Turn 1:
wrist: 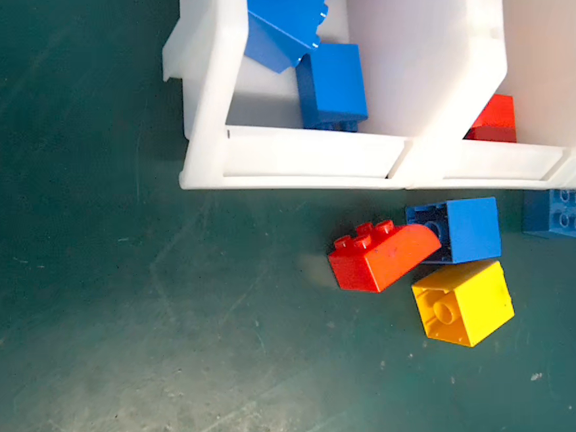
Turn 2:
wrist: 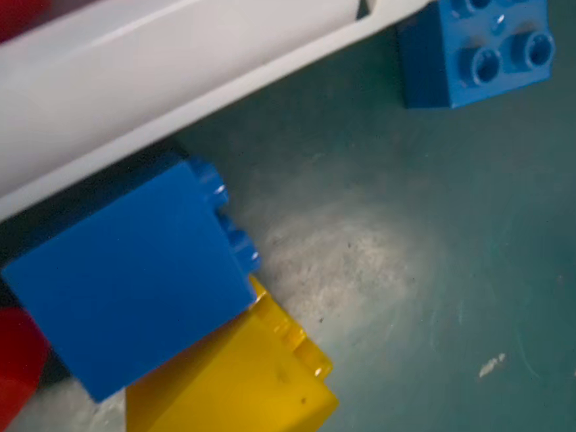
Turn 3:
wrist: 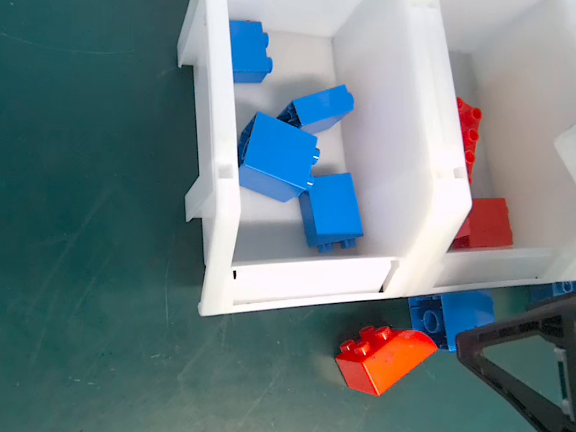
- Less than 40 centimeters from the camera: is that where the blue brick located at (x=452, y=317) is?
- yes
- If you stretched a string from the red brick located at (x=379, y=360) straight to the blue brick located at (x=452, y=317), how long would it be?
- It's about 5.5 centimeters.
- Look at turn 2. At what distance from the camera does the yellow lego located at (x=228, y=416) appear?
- The depth is 10.1 centimeters.
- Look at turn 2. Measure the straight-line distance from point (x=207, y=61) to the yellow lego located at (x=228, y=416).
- Close to 7.2 centimeters.
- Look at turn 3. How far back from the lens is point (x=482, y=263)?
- The depth is 27.4 centimeters.
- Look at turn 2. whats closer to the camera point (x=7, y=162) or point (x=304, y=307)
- Point (x=7, y=162) is in front.
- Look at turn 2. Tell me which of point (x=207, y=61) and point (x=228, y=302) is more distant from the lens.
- Point (x=228, y=302) is further away.
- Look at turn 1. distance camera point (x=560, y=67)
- About 27.8 centimeters.
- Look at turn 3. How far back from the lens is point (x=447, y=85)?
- Approximately 23.5 centimeters.
